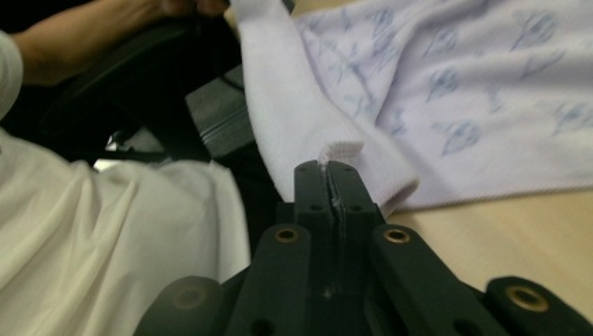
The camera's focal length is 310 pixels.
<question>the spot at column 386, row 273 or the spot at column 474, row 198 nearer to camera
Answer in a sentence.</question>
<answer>The spot at column 386, row 273 is nearer.</answer>
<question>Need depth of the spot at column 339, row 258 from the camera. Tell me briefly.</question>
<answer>8.0 cm.</answer>
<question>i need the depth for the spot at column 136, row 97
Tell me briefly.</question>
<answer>Looks like 41.1 cm.</answer>
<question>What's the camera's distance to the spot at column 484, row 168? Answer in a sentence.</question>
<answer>I'd estimate 18.9 cm.</answer>
